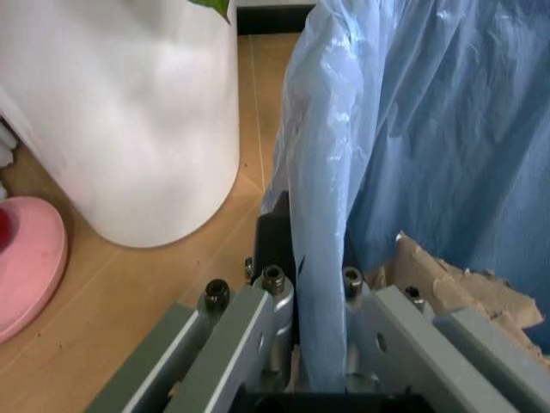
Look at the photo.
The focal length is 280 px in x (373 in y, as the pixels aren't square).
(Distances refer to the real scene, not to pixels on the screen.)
Give me the direct distance from the spot at 105,123 to the spot at 36,370.
Around 32.4 centimetres.

What depth does the camera see the spot at 36,370 at?
Looks like 42.6 centimetres.

Judging from the image, how far is the spot at 90,323 from the spot at 161,158?
roughly 25.3 centimetres

depth from camera for the spot at 31,46
26.6 centimetres.

Give an estimate of the distance between the spot at 151,227 and the spot at 31,46.
Close to 24.9 centimetres.

Need depth of the spot at 105,123 from the camera.
33.0 centimetres or so.

Need the closer of the spot at 90,323 and the spot at 161,158 to the camera.
The spot at 161,158 is nearer the lens.

